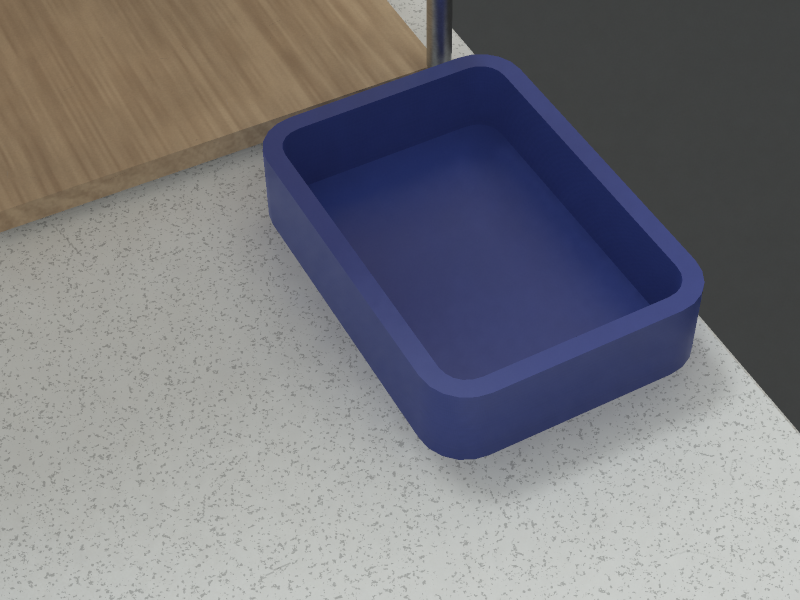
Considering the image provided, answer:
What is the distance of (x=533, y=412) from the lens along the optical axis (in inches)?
19.92

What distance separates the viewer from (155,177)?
59.3 centimetres

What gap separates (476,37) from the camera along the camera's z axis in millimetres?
1688

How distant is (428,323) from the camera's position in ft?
1.785

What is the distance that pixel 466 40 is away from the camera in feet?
5.529

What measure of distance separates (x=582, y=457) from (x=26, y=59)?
0.902 feet

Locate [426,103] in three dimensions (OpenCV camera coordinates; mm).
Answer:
(10, -72, 592)

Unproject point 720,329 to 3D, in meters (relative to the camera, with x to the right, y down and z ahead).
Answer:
(0.282, 0.026, 1.411)

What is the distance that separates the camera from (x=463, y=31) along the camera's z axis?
5.562 feet

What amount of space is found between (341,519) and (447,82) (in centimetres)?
17.9

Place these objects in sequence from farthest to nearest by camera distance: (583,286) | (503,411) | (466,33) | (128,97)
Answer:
(466,33) > (128,97) > (583,286) > (503,411)

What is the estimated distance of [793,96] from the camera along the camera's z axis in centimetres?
162.0

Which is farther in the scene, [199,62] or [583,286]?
[199,62]

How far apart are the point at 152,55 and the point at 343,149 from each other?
9.5 cm

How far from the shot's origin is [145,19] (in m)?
0.642

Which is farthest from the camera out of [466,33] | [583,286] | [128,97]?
[466,33]

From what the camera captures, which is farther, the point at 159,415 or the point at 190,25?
the point at 190,25

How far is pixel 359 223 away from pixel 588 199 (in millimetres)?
82

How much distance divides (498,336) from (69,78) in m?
0.203

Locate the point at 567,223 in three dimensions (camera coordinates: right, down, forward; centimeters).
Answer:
(6.0, -2.7, 57.6)

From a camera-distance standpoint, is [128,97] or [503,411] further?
[128,97]

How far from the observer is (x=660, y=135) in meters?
1.582

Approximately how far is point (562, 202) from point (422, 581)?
0.166 m
